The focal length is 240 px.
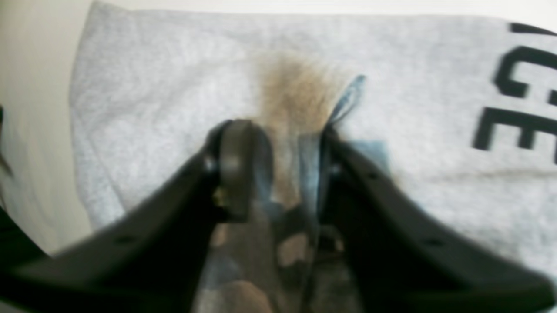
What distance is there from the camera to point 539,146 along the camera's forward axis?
94 mm

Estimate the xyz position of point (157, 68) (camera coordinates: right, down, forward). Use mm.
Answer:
(-80, -58, 157)

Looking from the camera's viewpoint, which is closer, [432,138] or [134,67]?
[432,138]

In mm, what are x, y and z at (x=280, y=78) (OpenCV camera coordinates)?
(1, -44, 133)

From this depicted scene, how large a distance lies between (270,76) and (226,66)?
0.03 metres

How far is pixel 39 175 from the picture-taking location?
275 mm

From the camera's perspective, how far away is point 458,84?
0.337ft

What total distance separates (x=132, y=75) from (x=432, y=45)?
17.5 cm

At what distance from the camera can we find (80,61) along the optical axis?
167 millimetres

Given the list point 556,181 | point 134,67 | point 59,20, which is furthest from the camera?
point 59,20

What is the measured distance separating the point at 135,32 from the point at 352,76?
0.14 m

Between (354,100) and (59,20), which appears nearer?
(354,100)

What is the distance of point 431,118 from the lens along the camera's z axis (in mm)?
108

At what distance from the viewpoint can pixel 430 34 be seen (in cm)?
10.4

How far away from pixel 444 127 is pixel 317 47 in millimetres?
72

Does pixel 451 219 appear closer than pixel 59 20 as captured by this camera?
Yes

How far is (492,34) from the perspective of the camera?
96mm

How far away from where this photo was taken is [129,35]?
15.9 centimetres

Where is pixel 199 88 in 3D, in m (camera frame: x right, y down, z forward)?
(-0.048, -0.041, 0.144)

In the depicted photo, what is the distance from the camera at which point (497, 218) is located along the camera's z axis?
102 millimetres

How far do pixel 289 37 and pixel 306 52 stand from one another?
0.044 feet

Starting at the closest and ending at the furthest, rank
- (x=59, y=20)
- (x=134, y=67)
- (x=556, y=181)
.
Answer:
(x=556, y=181) → (x=134, y=67) → (x=59, y=20)
